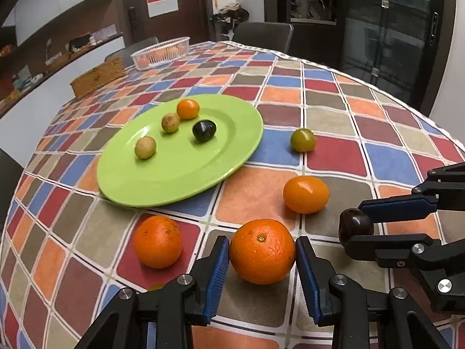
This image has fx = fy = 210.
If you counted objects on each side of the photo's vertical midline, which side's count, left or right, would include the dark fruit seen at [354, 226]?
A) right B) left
A) right
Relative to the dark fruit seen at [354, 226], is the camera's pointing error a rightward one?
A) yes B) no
B) no
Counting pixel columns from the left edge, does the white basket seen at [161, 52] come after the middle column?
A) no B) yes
A) no
